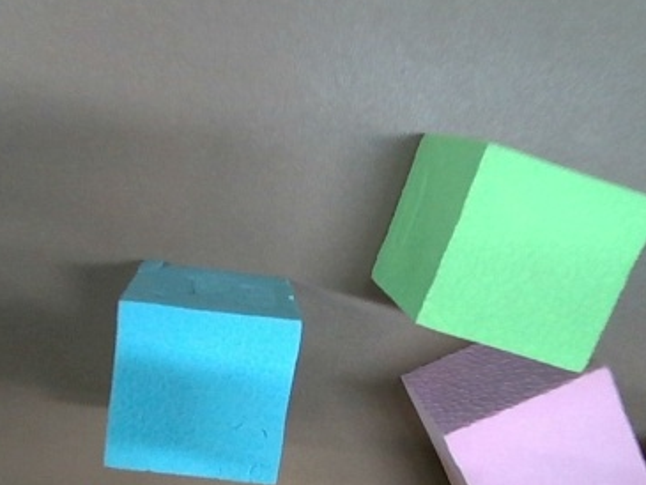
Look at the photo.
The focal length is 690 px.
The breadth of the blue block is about 54 mm.
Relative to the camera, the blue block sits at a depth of 211 mm.
